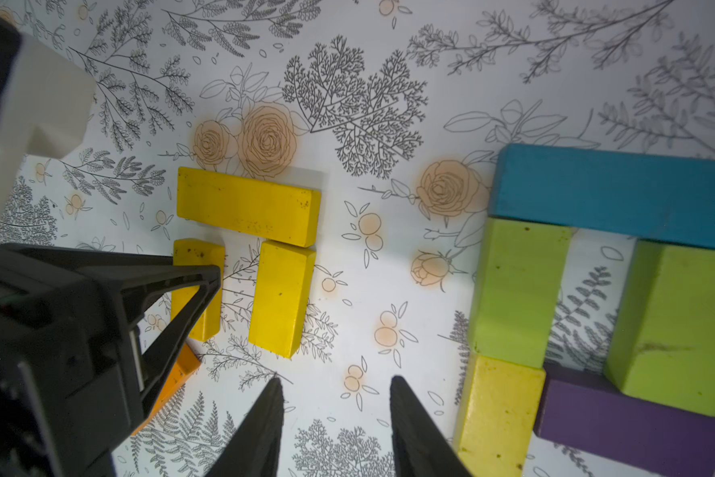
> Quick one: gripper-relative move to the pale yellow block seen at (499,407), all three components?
78 millimeters to the right, 36 millimeters down and 19 millimeters forward, gripper frame.
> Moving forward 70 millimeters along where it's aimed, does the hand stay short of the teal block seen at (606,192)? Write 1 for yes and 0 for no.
0
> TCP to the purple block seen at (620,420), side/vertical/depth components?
121 millimeters to the right, 28 millimeters down and 8 millimeters forward in the hand's frame.
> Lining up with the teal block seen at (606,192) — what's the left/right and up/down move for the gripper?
Correction is 107 millimeters to the right and 55 millimeters up.
